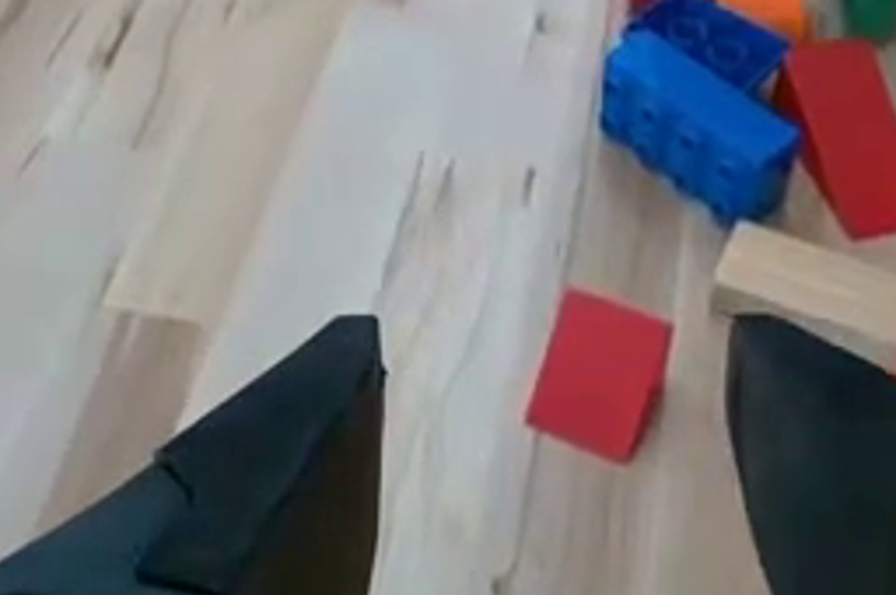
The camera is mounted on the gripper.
the small red cube-like brick at 596,393 span across (metres) = 0.03
the small red cube-like brick at 596,393 or the red block at 831,96 in front = small red cube-like brick
